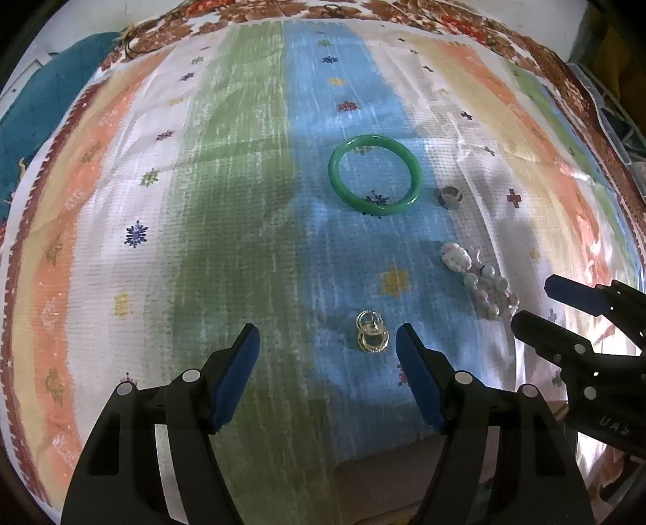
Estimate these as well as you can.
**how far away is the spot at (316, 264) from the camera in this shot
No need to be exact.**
0.16 m

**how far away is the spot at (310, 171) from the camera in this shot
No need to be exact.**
0.18 m

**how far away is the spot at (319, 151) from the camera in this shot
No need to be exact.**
0.19 m

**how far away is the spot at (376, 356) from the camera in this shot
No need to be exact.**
0.14 m

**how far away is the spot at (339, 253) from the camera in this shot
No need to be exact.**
0.16 m

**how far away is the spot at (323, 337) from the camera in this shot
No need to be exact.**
0.14 m

